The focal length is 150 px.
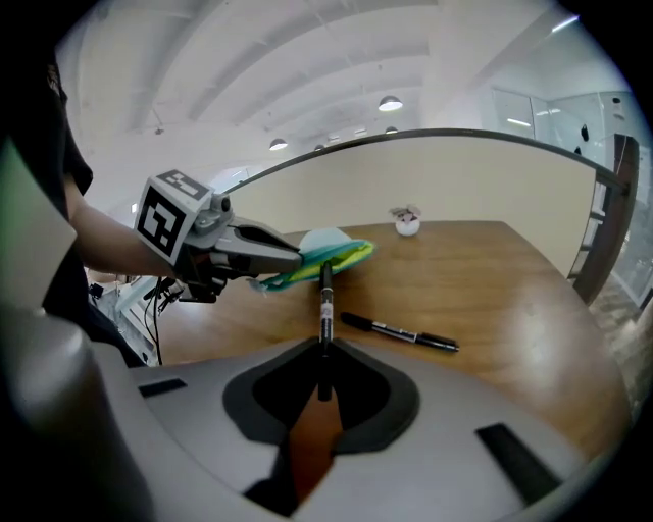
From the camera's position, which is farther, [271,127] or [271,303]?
[271,127]

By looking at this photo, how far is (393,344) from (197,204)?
0.833 feet

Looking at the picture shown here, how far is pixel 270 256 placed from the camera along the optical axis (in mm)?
166

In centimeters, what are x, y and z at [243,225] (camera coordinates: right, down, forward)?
(-11.4, -4.7, 18.5)

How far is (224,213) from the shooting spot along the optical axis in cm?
16.4

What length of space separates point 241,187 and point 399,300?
0.746 m

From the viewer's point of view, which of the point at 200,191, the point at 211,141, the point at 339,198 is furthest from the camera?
the point at 211,141

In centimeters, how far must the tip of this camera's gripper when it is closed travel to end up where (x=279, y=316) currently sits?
16.4

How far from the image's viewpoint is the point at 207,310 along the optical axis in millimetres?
301

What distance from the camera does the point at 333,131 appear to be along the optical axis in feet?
12.984

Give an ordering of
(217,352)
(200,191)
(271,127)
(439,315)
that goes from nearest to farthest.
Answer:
(200,191), (439,315), (217,352), (271,127)

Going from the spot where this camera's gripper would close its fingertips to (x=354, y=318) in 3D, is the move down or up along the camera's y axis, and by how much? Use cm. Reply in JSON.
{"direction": "down", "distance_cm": 2.4}

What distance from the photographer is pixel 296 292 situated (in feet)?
0.954

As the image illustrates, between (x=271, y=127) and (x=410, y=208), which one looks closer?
(x=410, y=208)

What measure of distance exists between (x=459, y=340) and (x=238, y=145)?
17.639 ft

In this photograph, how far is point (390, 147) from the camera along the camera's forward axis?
14.17 inches

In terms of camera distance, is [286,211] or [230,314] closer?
[230,314]

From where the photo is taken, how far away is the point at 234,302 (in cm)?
30.8

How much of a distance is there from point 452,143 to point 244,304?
66.2 centimetres

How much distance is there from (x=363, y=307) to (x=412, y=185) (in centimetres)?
39.4

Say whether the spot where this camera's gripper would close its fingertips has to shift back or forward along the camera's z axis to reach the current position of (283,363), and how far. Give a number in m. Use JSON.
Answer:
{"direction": "back", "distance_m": 0.037}

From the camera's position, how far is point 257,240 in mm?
201

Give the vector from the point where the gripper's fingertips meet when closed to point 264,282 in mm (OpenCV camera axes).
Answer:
(-85, -22, 101)

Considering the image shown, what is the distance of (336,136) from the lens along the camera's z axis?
4.078 meters

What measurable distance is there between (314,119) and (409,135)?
5.210 m

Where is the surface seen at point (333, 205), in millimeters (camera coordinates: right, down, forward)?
(13, -196, 519)

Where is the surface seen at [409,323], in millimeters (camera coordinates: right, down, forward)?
(104, 81, 177)
